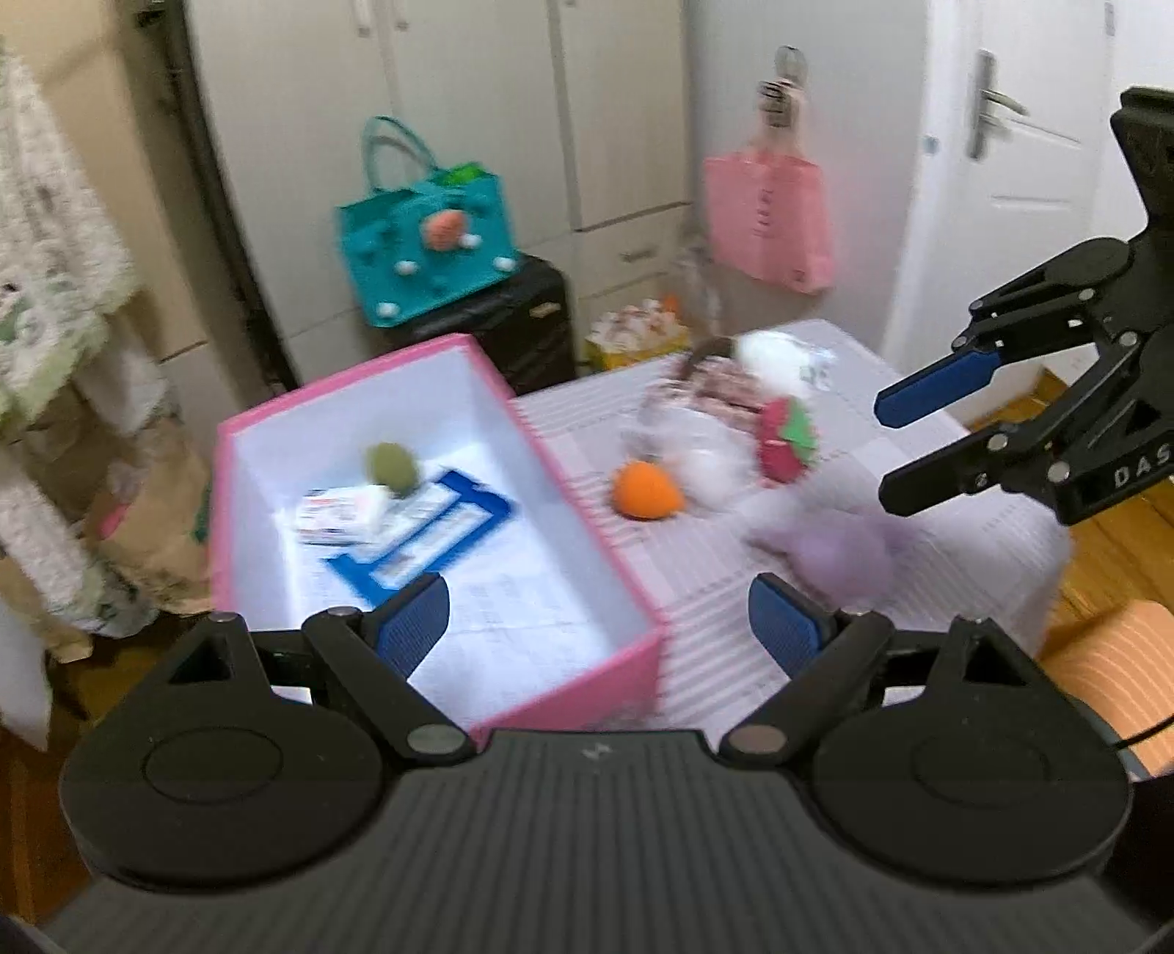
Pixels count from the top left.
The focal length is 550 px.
Operator: If this photo were flipped left-to-right, would the teal handbag be to the right or left of the orange sponge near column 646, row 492?
Robot: right
Operator: If the teal handbag were shoved sideways into the orange sponge, which side of the teal handbag would take the hit, right or left, as the camera sees it?
Robot: right
